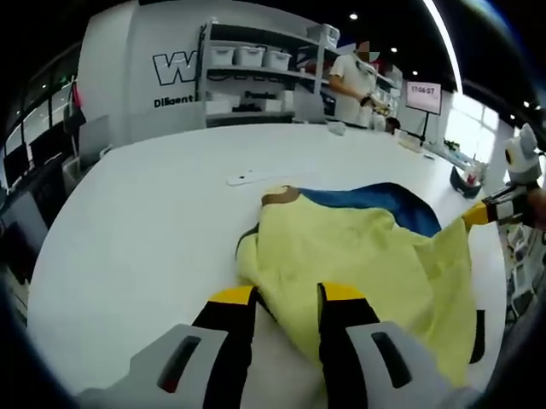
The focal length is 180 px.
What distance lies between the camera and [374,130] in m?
1.410

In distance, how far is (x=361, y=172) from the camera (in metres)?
0.438

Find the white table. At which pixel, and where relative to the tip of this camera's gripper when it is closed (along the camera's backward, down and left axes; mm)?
(145, 221), offset (-92, -24, 192)

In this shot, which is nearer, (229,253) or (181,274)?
(181,274)

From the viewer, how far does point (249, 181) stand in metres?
0.339

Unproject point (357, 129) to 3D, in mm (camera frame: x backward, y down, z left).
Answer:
(-1225, -579, -630)

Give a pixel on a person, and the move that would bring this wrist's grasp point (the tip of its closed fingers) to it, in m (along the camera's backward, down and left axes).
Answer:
[354, 77], offset (-1.019, -1.122, -0.656)

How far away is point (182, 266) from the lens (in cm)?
16.9

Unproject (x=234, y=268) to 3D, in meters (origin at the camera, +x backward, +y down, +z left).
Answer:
(-0.176, 0.067, 0.044)

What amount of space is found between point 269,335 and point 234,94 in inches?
106.92

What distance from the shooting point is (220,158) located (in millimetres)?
437

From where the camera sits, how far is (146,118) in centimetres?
65.7

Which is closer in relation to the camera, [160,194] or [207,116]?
[160,194]

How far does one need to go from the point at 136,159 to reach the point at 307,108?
6.426 feet

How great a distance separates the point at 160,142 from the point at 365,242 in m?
0.740

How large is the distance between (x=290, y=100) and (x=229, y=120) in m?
0.842

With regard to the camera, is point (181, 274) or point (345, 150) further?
point (345, 150)

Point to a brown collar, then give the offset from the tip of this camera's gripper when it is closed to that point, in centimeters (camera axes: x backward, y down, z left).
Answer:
[278,196], offset (-11.0, -6.1, -0.5)

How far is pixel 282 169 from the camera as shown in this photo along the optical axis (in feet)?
1.303

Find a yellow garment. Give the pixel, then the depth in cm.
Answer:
[358, 256], 18.9 cm

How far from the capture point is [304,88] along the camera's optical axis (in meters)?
2.613
